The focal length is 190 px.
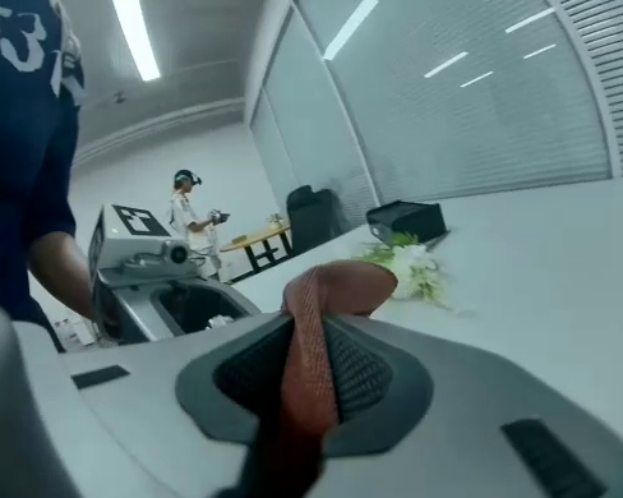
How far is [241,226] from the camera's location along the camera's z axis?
2.793 m

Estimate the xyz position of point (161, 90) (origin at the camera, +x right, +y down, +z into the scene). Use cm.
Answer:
(-219.7, -221.1, 177.5)

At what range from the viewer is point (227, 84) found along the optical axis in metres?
2.205

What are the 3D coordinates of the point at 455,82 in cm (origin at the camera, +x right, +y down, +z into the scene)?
(53.2, -57.8, 44.6)

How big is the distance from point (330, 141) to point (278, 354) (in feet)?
4.559

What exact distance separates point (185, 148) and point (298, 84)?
88.67 inches

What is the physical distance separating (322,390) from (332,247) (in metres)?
0.603

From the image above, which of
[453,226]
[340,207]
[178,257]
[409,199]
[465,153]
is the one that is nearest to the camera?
[178,257]

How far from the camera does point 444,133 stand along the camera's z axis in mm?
595

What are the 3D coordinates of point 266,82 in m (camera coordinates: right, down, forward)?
(-0.487, -1.759, 1.573)

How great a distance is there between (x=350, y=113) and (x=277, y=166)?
1.503 m

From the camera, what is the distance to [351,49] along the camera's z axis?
26.86 inches

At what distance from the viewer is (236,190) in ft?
8.945

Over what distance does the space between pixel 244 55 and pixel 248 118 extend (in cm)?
92.6

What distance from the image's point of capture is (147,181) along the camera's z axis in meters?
2.288

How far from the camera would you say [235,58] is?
6.021 feet

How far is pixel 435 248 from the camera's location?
1.262 feet

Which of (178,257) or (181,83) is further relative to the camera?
(181,83)

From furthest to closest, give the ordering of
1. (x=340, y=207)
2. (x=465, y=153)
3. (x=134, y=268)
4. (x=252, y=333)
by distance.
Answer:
(x=340, y=207) > (x=465, y=153) > (x=134, y=268) > (x=252, y=333)

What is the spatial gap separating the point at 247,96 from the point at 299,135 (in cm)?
149.7

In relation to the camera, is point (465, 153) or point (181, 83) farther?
point (181, 83)

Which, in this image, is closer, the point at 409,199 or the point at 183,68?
the point at 409,199

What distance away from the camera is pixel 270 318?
102 millimetres
